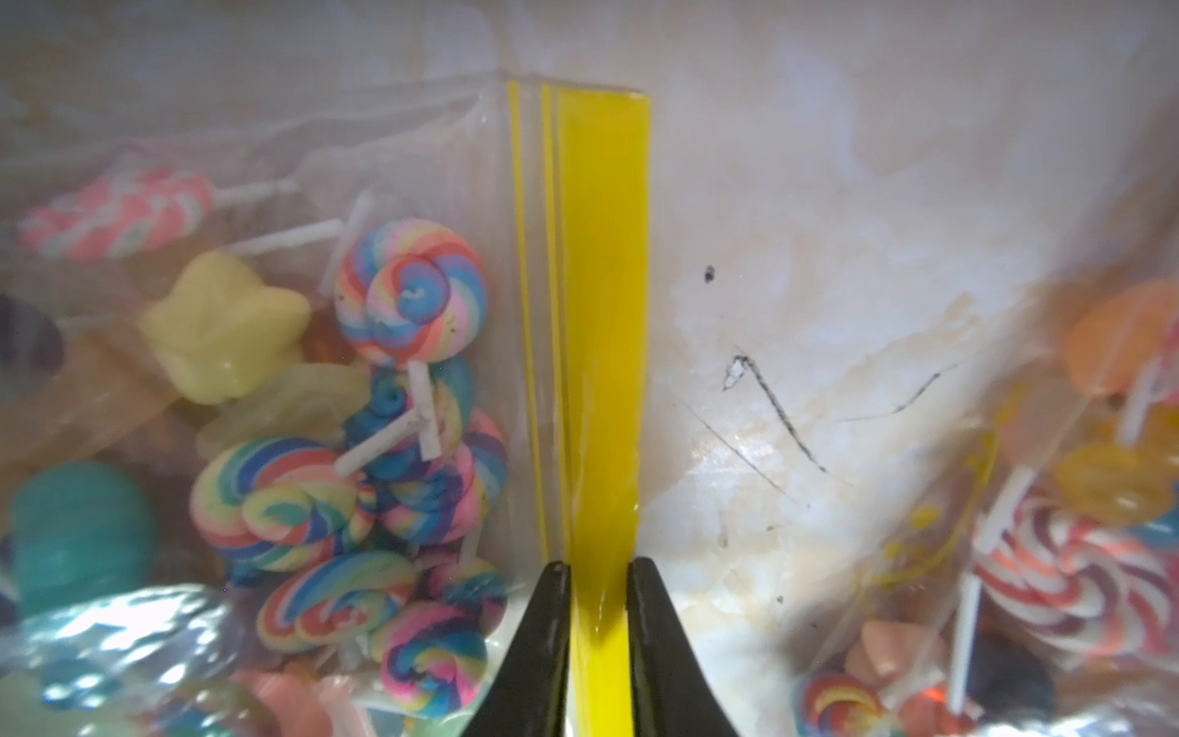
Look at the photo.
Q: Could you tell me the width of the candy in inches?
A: Around 1.1 inches, I'd say.
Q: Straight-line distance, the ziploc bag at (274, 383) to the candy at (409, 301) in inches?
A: Looks like 1.1 inches.
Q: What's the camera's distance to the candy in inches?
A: Depth: 2.9 inches.
